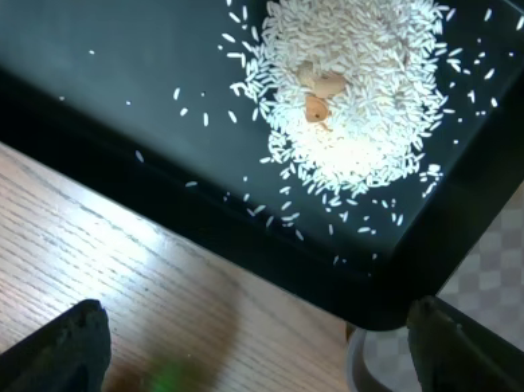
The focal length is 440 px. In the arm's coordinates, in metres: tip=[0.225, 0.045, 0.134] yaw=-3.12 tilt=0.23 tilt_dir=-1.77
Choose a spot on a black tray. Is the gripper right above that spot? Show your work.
Black tray: at (3, 16)
Where the gripper would land: (241, 168)
Gap right in the image ≈ -0.116 m
Gap up in the image ≈ 0.075 m
Image right, in the arm's axes = (cos(yaw), sin(yaw)) = (cos(-3.12), sin(-3.12)) = (-1.000, -0.022)
Image up, in the arm's axes = (-sin(yaw), cos(yaw)) = (0.022, -1.000)
Move = gap right × image right + gap up × image up = -0.116 × (-1.000, -0.022) + 0.075 × (0.022, -1.000) = (0.118, -0.072) m
Target = tip + move = (0.225, 0.045) + (0.118, -0.072) = (0.343, -0.027) m
Distance to move = √(0.118² + (-0.072)²) = 0.138 m
Lined up (within 0.02 m)? 0.138 ≥ 0.02, so no
